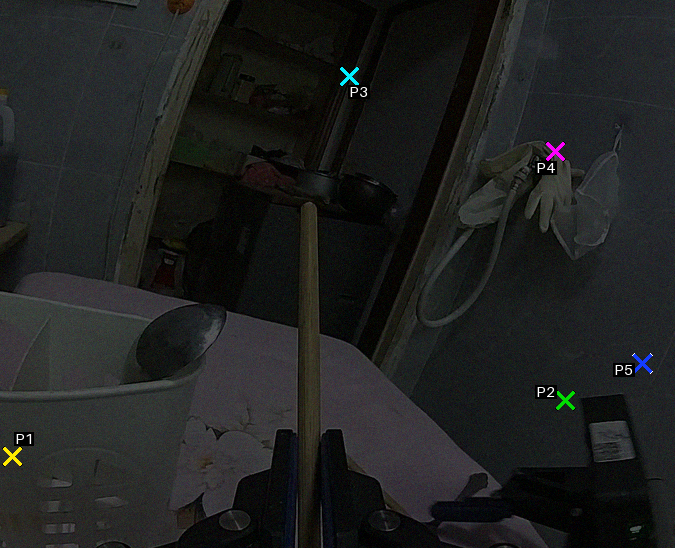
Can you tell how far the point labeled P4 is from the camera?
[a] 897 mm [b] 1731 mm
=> a
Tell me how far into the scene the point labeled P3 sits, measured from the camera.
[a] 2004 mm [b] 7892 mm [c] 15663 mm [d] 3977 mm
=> a
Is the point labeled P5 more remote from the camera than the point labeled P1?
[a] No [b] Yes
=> b
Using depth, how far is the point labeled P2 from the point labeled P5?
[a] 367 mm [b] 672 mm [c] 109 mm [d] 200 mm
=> d
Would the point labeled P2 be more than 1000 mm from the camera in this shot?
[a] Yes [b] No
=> b
